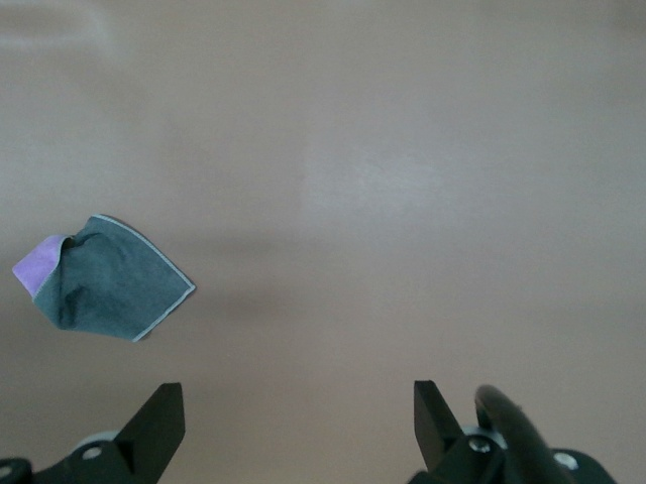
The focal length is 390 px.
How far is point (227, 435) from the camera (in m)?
0.60
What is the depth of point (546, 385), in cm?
60.0
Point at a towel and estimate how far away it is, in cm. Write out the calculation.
Position in the image: (102, 281)
Edge pixels: (60, 235), (148, 332)
Size in the image = √((148 - 60)² + (332 - 235)²) = 131 px
True size ≈ 18.6 cm
Depth = focal length × true size / size in the image = 390 × 18.6 / 131 = 55.4 cm
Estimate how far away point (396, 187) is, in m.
0.57
